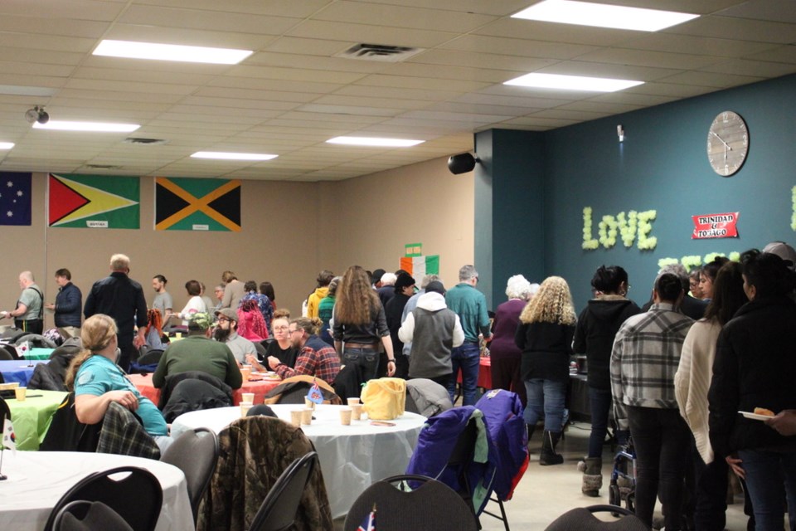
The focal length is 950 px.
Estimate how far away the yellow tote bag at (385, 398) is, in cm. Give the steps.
Edges: (360, 397), (406, 397)
Actual size ≈ 25.8 cm
Apparent size = 406 - 360 = 46 px
Distance from the camera = focal length × actual size / apparent size = 950 × 25.8 / 46 = 532.8 cm
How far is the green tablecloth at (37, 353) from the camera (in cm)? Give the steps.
Edges: (23, 353), (51, 354)
Actual size ≈ 26.3 cm
Apparent size = √((51 - 23)² + (354 - 353)²) = 28 px
Distance from the camera = focal length × actual size / apparent size = 950 × 26.3 / 28 = 892.3 cm
